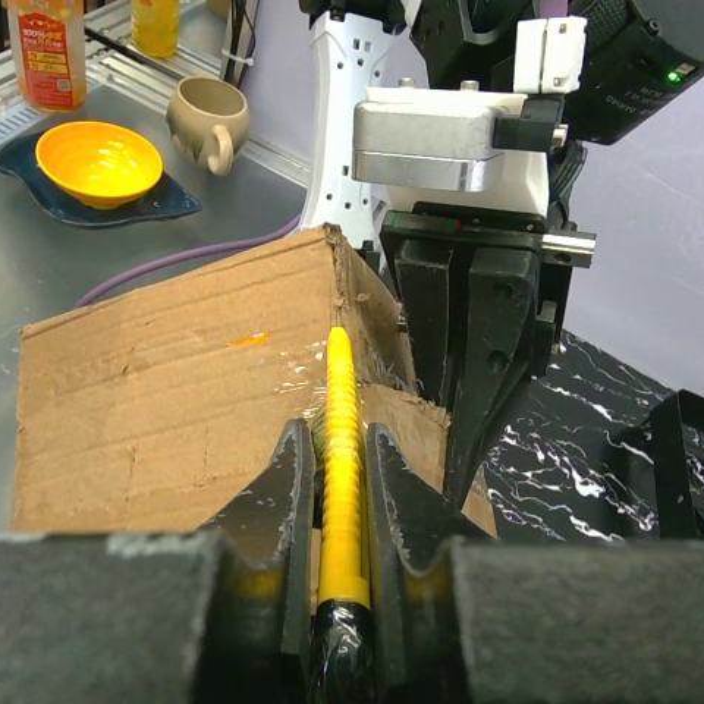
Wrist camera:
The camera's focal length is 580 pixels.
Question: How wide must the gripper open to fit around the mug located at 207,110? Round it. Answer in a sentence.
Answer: The width across the mug located at 207,110 works out to 9 cm.

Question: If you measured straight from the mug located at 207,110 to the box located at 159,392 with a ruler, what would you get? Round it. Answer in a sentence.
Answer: A string stretched from the mug located at 207,110 to the box located at 159,392 would measure 59 cm.

